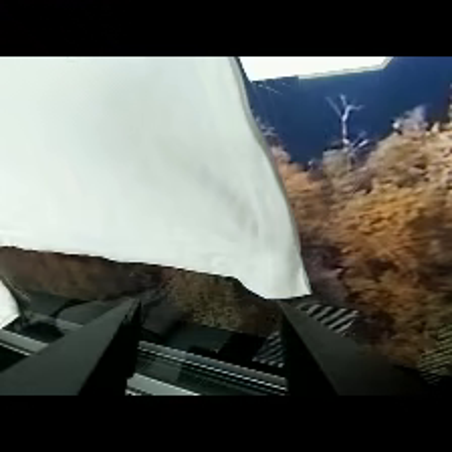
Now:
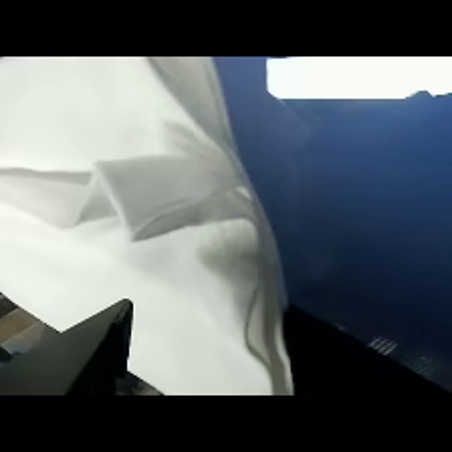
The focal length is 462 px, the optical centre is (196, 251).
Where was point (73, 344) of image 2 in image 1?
on the gripper
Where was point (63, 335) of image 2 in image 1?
on the gripper
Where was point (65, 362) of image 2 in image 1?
on the gripper
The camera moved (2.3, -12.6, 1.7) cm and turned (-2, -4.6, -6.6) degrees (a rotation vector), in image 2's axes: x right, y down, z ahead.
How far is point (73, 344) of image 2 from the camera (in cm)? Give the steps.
Match in image 1: it moves with the camera, so can't triangulate
Depth: about 12.0 cm
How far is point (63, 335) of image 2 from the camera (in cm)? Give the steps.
Match in image 1: it moves with the camera, so can't triangulate
Depth: about 12.6 cm
